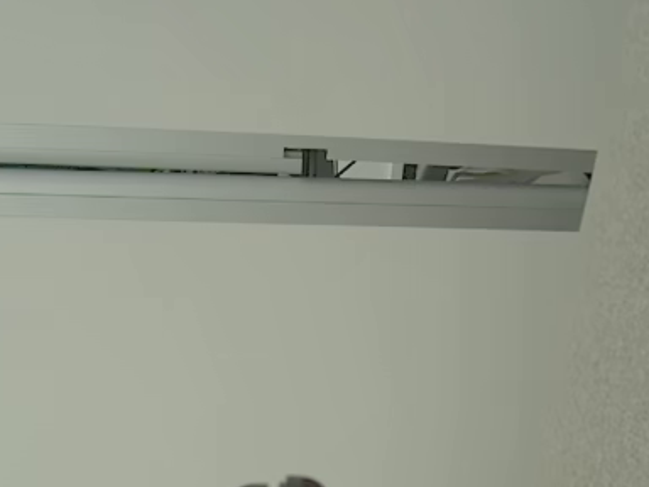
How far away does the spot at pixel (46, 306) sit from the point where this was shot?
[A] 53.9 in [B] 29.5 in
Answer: B
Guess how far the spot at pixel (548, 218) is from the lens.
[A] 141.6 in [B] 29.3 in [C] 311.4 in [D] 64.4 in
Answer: B
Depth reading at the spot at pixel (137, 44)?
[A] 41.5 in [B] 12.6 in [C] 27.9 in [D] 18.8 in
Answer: C
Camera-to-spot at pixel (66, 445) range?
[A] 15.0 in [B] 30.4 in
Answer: B
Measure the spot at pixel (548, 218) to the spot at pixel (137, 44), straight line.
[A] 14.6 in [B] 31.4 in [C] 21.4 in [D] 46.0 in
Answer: A
